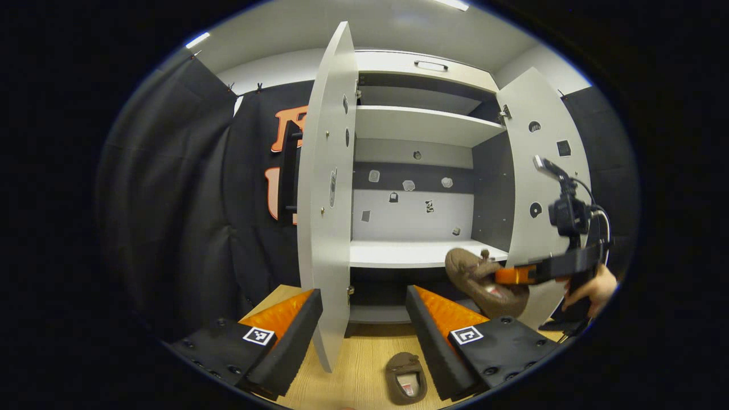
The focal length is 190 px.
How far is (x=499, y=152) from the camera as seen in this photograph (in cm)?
47.3

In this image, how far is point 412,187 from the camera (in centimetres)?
70.8

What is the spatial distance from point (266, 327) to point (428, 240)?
2.265ft

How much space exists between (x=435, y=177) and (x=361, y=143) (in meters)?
0.344

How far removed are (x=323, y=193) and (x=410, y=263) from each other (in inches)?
12.55

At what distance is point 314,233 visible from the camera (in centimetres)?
17.2

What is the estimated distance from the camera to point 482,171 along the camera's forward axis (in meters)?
0.609

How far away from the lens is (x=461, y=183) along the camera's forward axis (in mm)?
691

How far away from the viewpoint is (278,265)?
3.094 feet

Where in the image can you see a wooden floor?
(365, 365)

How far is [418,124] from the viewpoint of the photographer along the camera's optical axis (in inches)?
20.91

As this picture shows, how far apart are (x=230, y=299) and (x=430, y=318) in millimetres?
1096

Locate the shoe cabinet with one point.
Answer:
[421, 62]

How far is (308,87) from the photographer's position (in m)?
0.888

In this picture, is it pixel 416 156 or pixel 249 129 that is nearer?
pixel 416 156

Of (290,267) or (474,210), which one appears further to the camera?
(290,267)

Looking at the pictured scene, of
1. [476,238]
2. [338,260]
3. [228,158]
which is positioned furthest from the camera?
[228,158]

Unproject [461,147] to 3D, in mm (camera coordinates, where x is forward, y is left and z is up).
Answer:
(684, -431, 301)

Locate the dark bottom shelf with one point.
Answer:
(376, 314)

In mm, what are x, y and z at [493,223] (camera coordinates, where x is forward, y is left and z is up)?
(531, -465, -64)
